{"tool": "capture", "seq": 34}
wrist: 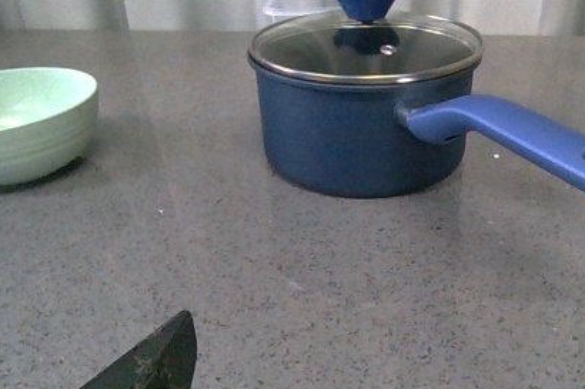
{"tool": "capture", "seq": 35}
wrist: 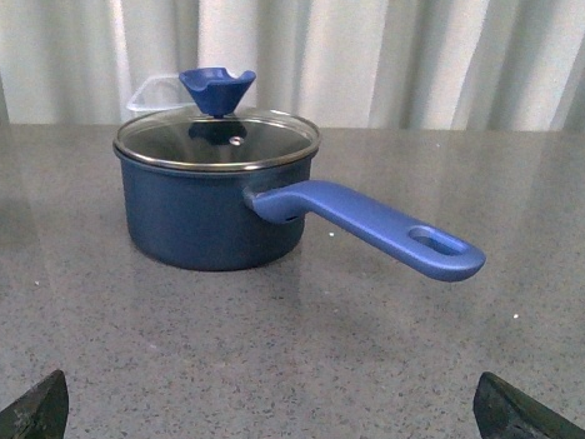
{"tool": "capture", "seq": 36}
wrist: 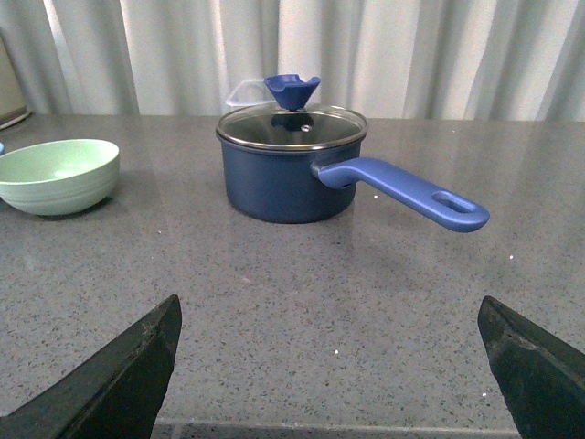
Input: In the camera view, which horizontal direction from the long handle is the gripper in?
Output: left
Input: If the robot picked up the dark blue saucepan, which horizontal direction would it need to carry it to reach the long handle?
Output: right
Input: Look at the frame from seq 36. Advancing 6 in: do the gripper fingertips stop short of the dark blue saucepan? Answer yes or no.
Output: Yes.
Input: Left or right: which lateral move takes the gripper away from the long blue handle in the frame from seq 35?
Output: left
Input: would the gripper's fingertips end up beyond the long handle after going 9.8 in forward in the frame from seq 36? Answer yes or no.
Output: Yes.
